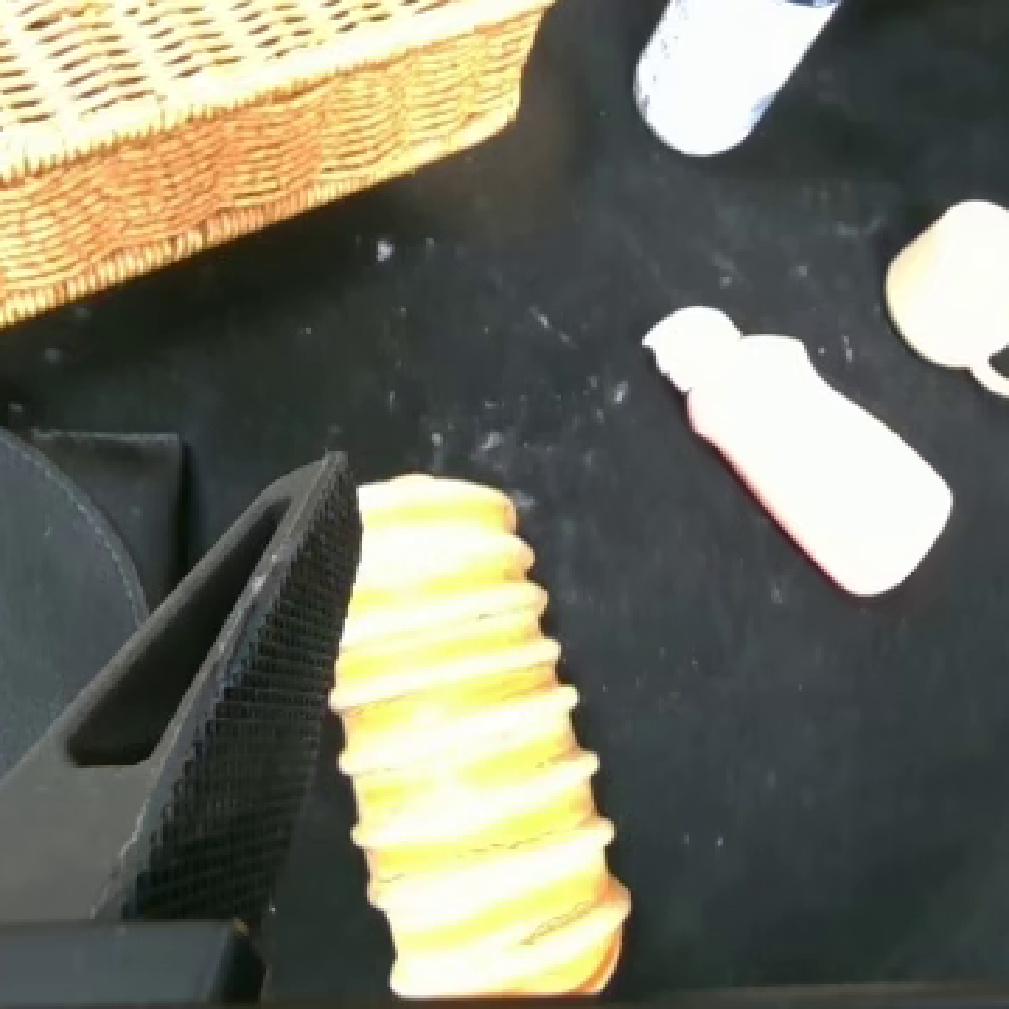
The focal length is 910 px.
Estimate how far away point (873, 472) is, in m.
0.306
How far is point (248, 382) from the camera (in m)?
0.270
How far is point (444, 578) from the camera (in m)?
0.236
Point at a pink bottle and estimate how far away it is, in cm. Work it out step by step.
Location: (845, 486)
Opposite edges: (673, 314), (920, 562)
Size in pixels = sqrt((920 - 673)**2 + (562 - 314)**2) = 350 px
Physical size ~ 11.7 cm
Distance = focal length * physical size / size in pixels = 910 * 11.7 / 350 = 30.4 cm
